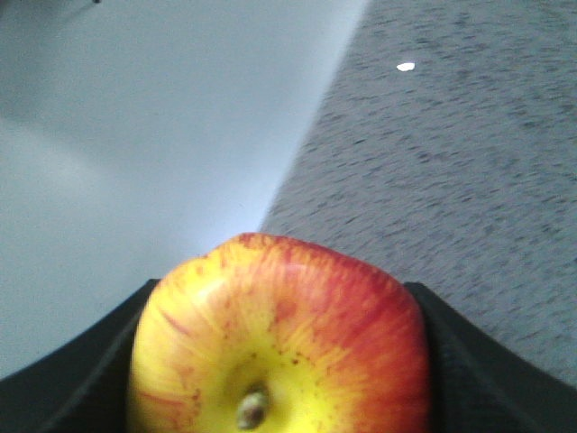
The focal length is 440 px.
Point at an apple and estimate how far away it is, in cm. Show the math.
Position in the image: (275, 334)
Edge pixels: (136, 333), (424, 333)
Size in the image = 424 - 136 = 288 px
Actual size ≈ 5.7 cm
Distance = focal length × actual size / size in the image = 440 × 5.7 / 288 = 8.7 cm
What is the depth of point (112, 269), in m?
1.121
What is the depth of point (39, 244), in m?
1.217
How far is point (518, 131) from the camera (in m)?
0.231
